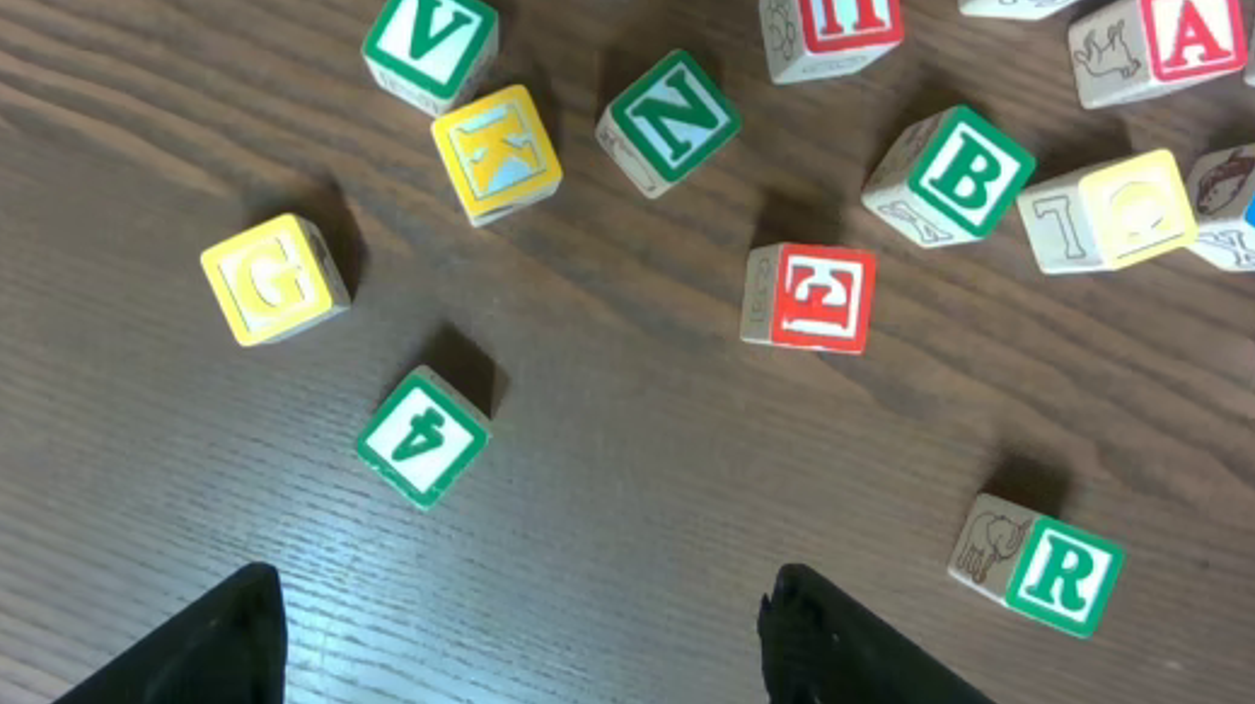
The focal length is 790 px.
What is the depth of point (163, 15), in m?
0.25
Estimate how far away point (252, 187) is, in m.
0.25
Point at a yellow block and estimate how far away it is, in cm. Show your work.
Pixel: (1132, 189)
Edge pixels: (1091, 224), (1185, 193)
Apparent span = √((1185 − 1091)² + (224 − 193)²) = 99 px
Real span ≈ 3.0 cm
Distance from the camera = focal length × real span / apparent span = 790 × 3.0 / 99 = 23.9 cm
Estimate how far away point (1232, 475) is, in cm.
26.6
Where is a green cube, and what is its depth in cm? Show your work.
Pixel: (424, 439)
Edge pixels: (387, 480), (461, 394)
Apparent span = √((461 − 387)² + (480 − 394)²) = 113 px
Real span ≈ 3.3 cm
Distance from the camera = focal length × real span / apparent span = 790 × 3.3 / 113 = 23.1 cm
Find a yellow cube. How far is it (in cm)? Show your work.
Pixel: (494, 141)
Edge pixels: (475, 101), (520, 206)
Apparent span = √((520 − 475)² + (206 − 101)²) = 114 px
Real span ≈ 3.2 cm
Distance from the camera = focal length × real span / apparent span = 790 × 3.2 / 114 = 22.2 cm
